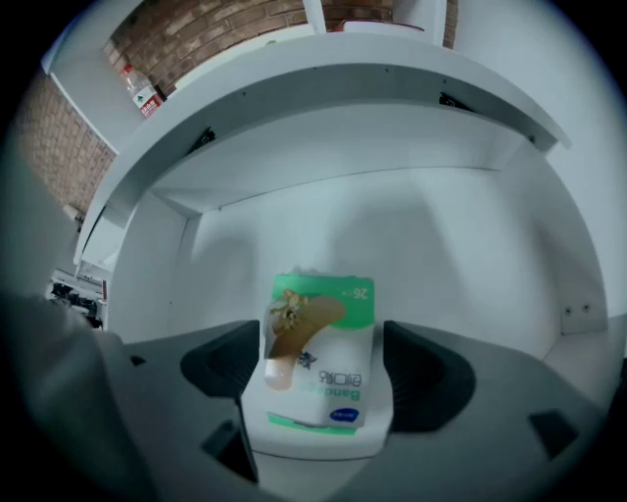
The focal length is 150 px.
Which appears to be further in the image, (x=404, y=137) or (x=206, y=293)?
(x=206, y=293)

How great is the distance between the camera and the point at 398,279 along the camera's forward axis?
0.103 m

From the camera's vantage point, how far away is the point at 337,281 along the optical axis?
8.5cm

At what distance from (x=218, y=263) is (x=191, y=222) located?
99mm

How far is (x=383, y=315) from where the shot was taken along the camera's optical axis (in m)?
0.096

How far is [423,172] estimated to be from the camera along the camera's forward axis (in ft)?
0.436

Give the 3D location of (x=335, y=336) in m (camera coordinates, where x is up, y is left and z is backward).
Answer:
(-0.048, -0.010, -0.074)

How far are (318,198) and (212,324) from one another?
0.536ft

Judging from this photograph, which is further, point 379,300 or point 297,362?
point 379,300

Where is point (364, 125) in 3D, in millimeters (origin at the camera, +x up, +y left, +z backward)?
(99, -39, -95)

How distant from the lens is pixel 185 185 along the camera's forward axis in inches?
4.92

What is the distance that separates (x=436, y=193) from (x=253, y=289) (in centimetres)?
20.3

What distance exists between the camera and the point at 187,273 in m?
0.145

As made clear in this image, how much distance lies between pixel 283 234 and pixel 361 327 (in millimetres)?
101

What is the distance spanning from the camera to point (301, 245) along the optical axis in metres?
0.128

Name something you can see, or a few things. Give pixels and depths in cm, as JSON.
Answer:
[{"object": "small green-and-white bandage box", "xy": [323, 323], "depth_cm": 7.7}]

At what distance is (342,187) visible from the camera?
5.60 inches
